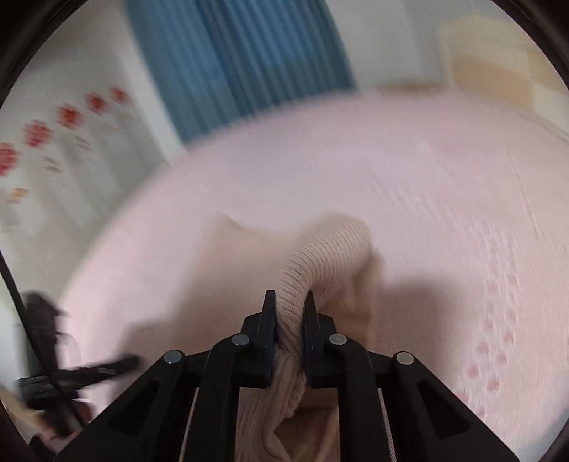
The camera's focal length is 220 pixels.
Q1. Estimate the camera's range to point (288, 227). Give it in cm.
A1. 33.3 cm

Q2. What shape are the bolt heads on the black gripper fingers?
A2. Round

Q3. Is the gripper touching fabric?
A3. Yes, it is.

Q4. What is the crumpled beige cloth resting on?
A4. The beige cloth is resting on a pale pink, sheet-like surface.

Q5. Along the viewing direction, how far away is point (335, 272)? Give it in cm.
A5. 14.1 cm

